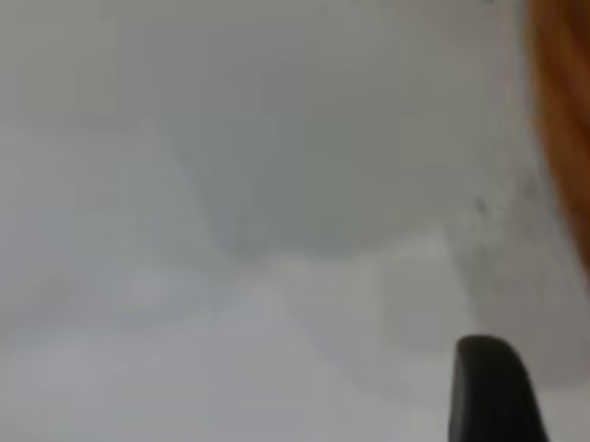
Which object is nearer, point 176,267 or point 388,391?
point 176,267

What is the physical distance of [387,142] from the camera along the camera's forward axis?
178 mm

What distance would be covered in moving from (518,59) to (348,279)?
5.7 centimetres

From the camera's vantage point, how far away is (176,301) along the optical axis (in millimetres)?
186

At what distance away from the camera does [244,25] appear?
16.4 centimetres

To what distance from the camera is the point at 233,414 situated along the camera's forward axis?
7.93 inches

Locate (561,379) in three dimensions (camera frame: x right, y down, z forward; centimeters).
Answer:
(6.2, 3.7, 21.2)

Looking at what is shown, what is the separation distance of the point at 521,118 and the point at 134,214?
7.9cm

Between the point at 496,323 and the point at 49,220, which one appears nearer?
the point at 49,220

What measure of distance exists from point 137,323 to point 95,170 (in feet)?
0.115

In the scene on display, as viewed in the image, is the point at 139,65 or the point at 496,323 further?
the point at 496,323

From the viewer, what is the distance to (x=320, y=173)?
0.179 metres

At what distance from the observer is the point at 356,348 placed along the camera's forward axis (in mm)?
199

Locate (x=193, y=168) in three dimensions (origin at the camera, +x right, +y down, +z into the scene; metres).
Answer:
(-0.019, -0.010, 0.174)

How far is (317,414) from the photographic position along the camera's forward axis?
0.205 metres

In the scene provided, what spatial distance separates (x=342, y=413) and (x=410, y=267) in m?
0.039

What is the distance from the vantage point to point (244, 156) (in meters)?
0.175

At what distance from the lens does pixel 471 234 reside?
19.1 centimetres

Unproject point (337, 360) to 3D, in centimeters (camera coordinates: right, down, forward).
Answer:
(0.9, 3.1, 19.9)

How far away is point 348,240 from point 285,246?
13 mm
